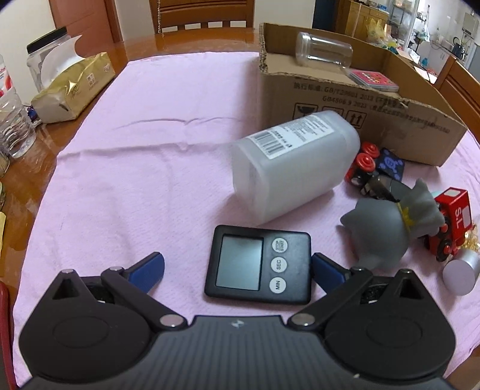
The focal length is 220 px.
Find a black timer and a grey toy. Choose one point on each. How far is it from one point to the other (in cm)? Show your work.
Black timer: pixel (259, 264), depth ≈ 14.3 cm
Grey toy: pixel (387, 228), depth ≈ 12.3 cm
Offset in the image plane ≈ 8.7 cm
Depth offset = 14.3 − 12.3 = 2.0 cm
Straight-line distance = √(offset in the image plane² + depth offset²) = √(8.7² + 2.0²) = 8.9 cm
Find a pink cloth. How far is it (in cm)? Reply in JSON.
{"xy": [135, 168], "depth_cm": 19.4}
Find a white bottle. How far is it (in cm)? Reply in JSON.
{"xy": [295, 165], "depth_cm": 12.5}
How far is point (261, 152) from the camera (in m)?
0.121
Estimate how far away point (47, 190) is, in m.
0.182
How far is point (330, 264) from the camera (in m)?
0.116
